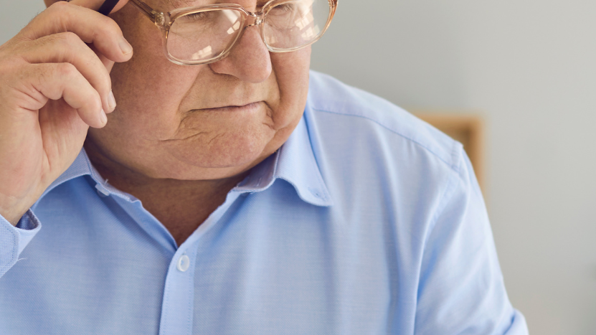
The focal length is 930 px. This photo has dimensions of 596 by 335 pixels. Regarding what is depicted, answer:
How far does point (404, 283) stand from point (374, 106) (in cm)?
25

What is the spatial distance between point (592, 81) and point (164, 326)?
263 cm

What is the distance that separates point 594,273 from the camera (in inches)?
128

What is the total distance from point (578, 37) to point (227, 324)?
8.50 ft

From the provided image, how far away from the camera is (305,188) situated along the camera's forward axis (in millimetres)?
1052

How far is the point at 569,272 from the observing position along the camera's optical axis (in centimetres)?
326

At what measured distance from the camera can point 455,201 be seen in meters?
1.09

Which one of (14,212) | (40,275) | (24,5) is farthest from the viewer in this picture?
(24,5)

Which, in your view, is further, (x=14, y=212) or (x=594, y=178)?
(x=594, y=178)

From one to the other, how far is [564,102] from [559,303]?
0.70 meters

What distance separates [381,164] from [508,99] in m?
2.26

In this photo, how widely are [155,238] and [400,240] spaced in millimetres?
273

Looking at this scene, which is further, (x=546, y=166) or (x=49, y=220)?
(x=546, y=166)

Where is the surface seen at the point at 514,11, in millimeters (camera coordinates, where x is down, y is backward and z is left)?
(-543, -3268, -753)

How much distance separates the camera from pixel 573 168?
10.7 ft

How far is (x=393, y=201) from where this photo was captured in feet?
3.50

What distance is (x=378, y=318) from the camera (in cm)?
103

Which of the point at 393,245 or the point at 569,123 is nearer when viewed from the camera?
the point at 393,245

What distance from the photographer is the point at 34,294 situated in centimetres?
99

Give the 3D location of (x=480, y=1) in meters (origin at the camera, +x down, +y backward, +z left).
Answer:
(-0.58, -3.26, -0.63)

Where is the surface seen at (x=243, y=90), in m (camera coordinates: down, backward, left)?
(-0.08, -0.94, 0.06)

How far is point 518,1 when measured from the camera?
3.27 m

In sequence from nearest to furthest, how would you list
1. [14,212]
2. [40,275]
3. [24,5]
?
[14,212] < [40,275] < [24,5]
